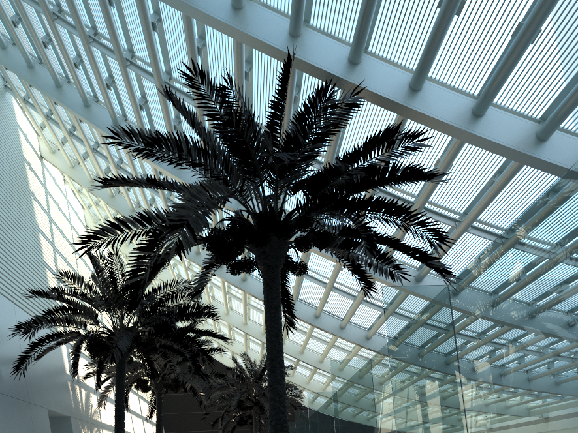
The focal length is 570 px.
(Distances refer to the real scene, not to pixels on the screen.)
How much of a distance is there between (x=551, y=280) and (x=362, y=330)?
17.0 m

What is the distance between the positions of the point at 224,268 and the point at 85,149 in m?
6.18

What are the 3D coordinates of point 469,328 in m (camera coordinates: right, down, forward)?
(1.24, 0.77, 3.86)

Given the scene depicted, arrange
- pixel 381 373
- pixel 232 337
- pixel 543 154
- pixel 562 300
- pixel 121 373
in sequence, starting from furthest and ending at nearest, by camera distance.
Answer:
pixel 232 337 > pixel 121 373 > pixel 543 154 > pixel 381 373 > pixel 562 300

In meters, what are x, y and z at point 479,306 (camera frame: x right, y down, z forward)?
(1.25, 0.59, 3.72)

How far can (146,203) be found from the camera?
19.0 metres

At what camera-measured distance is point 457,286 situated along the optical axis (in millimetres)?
4106

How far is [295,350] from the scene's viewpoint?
25.0 m

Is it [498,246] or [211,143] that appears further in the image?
[211,143]

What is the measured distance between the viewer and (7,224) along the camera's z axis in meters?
15.1

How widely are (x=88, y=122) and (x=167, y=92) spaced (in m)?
8.17

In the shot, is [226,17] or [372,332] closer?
[226,17]

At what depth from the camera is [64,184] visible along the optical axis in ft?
80.8

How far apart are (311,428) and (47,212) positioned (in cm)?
1448

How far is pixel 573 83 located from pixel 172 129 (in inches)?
333

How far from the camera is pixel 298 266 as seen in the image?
27.9ft

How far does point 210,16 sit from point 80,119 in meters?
7.78

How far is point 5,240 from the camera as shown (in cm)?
1456

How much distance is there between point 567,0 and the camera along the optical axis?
33076 millimetres

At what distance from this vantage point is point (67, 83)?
613 inches

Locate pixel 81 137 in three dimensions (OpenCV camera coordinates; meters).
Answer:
(-6.23, -2.32, 17.63)

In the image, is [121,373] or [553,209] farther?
[121,373]

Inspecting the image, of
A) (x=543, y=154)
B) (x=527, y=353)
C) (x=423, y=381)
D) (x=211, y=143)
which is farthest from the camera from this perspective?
(x=543, y=154)
